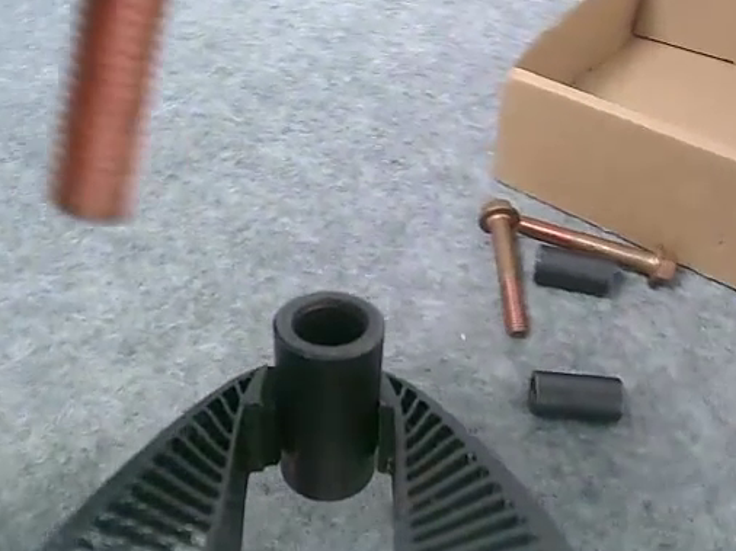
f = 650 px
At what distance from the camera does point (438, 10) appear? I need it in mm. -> 479 millimeters.
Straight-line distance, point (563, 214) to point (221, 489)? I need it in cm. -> 28.5 centimeters.
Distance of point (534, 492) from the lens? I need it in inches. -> 9.9 inches.
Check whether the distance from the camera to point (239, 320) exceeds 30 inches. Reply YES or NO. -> NO.
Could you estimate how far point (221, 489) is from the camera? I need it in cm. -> 9.5 centimeters.
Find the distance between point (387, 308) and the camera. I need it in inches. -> 12.1 inches.
